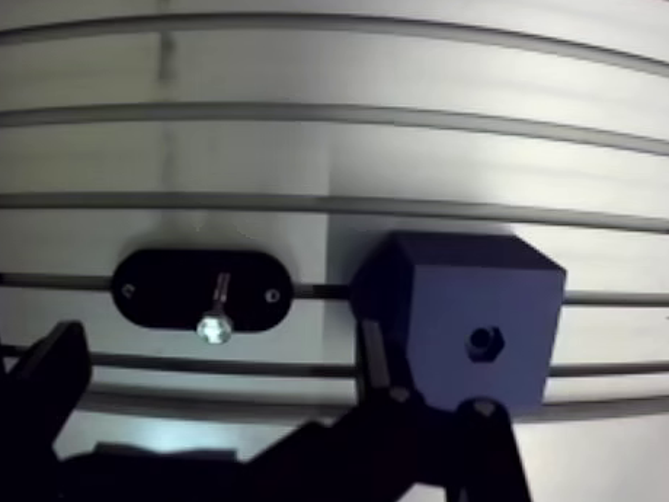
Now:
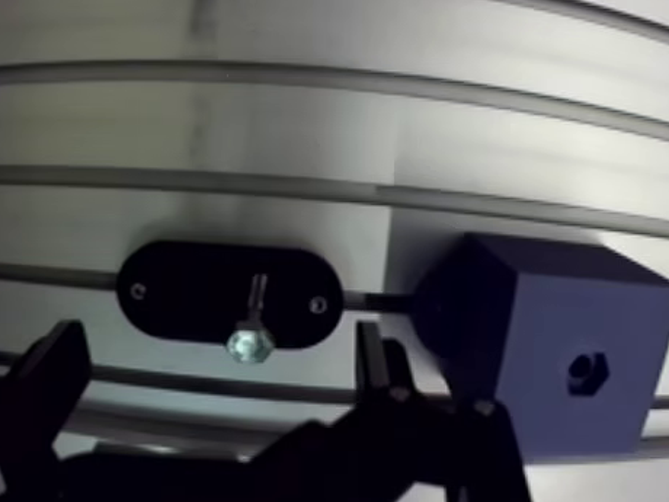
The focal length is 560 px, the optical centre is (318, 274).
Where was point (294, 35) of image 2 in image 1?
[242, 78]
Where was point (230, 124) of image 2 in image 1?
[195, 153]
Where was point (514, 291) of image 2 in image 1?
[416, 281]
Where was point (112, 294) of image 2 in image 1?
[108, 294]
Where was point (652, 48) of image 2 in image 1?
[556, 63]
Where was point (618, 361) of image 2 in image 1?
[512, 334]
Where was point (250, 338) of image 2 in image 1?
[215, 324]
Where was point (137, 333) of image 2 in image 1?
[130, 325]
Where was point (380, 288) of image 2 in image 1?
[323, 280]
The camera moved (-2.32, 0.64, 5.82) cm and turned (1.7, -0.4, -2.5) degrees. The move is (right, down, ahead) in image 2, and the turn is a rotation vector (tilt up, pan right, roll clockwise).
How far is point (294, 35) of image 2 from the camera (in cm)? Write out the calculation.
Match in image 1: (242, 78)
Lens distortion: too large to triangulate
Estimated depth ≈ 22.5 cm
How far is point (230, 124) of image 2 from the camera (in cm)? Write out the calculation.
Match in image 1: (195, 153)
Lens distortion: small
Without the rotation = (195, 153) rotated by (-1.7, 0.4, 2.5) degrees = (205, 165)
Shift in y = 165 − 124 = 41 px
Pixels from centre = 165 − 274 = -109 px
Depth = (focal length × move down − pixels from centre × move ahead) / shift = (560 × 0.64 − (-109) × 5.82) / 41 = (358.4 − (-634.38)) / 41 = 992.78 / 41 = 24.2 cm
